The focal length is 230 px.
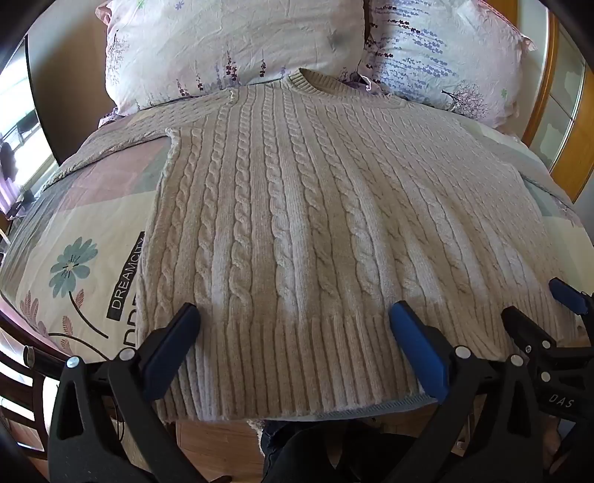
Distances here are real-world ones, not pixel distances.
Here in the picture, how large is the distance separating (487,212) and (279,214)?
0.193 meters

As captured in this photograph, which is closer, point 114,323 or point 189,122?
point 114,323

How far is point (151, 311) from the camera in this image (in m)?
0.097

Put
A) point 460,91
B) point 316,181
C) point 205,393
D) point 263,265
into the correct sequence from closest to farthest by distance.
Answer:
point 205,393 → point 263,265 → point 316,181 → point 460,91

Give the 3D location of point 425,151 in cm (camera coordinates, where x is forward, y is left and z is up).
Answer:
(21.5, -14.7, 10.5)

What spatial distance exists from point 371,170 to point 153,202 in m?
0.175

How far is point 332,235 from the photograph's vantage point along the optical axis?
13.1 centimetres

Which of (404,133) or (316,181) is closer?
(316,181)

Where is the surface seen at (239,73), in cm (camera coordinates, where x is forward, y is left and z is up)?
(29.8, 9.5, 28.9)

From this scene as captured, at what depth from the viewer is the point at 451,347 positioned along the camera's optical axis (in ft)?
0.213

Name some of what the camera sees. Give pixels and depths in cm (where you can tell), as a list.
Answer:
- beige cable-knit sweater (297, 208)
- bed (85, 238)
- collar (316, 80): 32.3 cm
- ribbed hem (282, 364): 8.9 cm

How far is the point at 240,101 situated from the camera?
285 millimetres

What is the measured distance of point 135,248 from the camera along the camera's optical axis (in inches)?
5.19

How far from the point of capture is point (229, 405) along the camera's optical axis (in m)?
0.076

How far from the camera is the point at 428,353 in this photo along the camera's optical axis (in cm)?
6.8

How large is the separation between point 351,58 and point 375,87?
0.264 feet

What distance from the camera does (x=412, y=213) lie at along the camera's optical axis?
146mm

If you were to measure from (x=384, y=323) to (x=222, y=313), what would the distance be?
0.077 m
